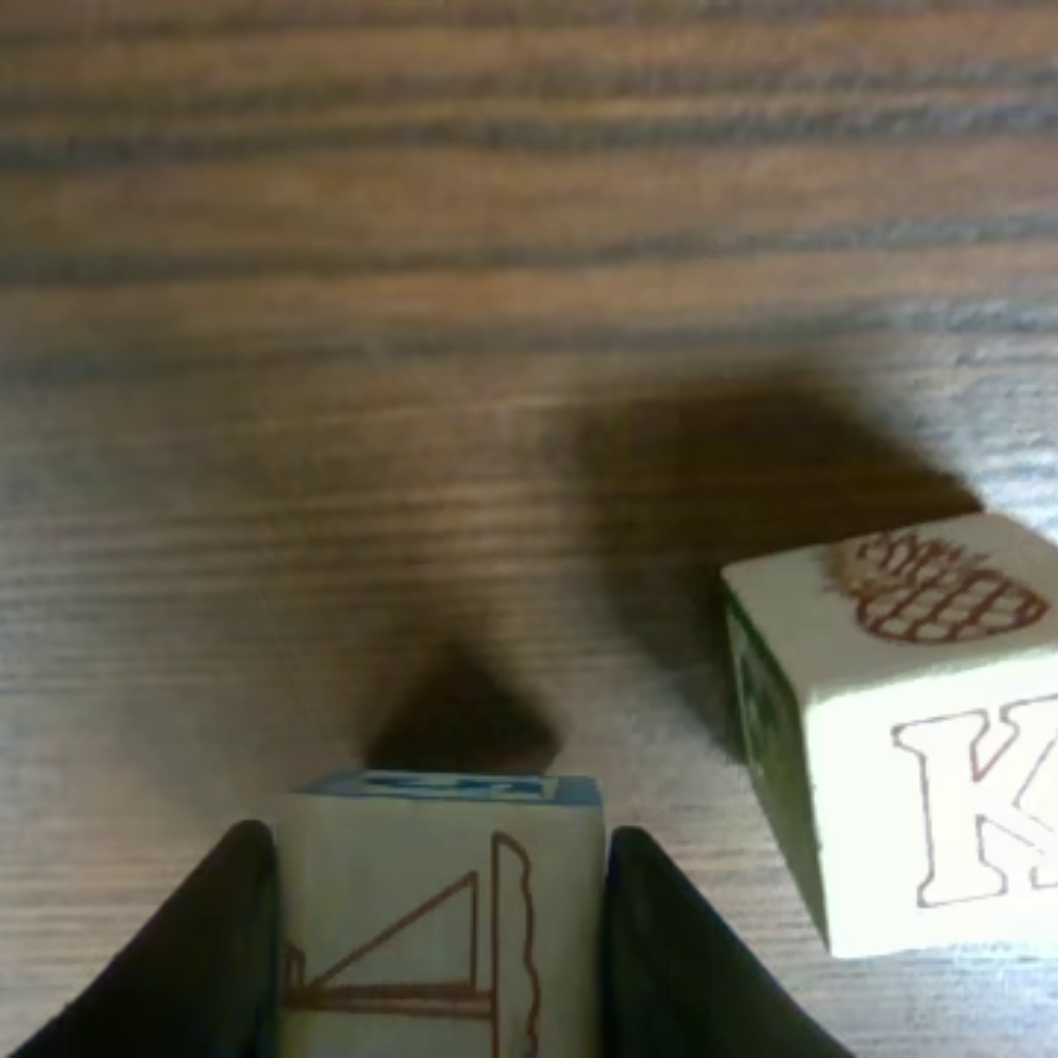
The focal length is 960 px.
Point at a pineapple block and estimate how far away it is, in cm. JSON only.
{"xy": [956, 665], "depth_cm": 7.4}
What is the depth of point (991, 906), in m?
0.079
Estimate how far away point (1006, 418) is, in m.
0.098
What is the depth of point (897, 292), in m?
0.094
